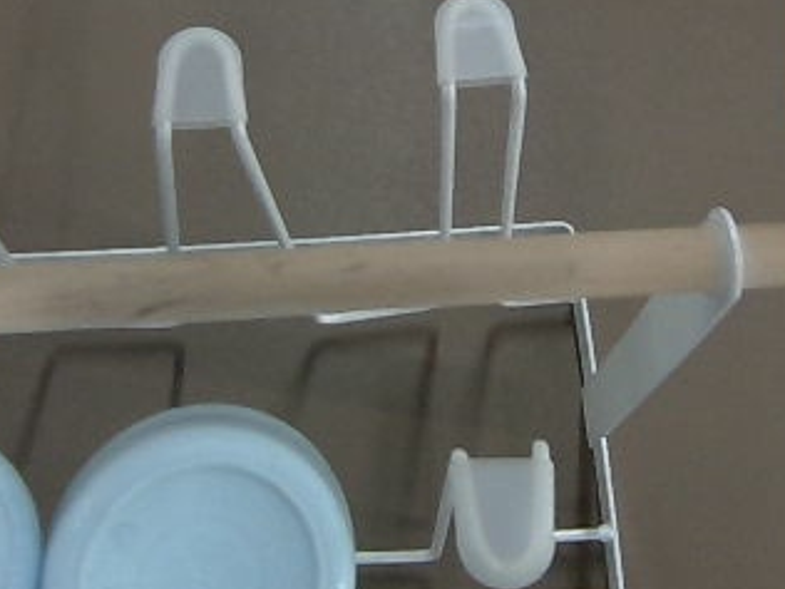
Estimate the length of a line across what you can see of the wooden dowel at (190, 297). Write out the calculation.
Physical span ≈ 1.3 cm
Edge pixels: (188, 254), (192, 321)
Span in the image = √((192 − 188)² + (321 − 254)²) = 67 px
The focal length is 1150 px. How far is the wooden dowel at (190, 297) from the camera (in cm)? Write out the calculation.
Depth = focal length × physical span ÷ span in the image = 1150 × 1.3 ÷ 67 = 22.3 cm
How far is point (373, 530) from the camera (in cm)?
36.7
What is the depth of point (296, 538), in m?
0.22
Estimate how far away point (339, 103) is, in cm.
43.1
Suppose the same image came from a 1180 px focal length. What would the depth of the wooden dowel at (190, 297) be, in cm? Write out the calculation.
Depth = focal length × physical span ÷ span in the image = 1180 × 1.3 ÷ 67 = 22.9 cm
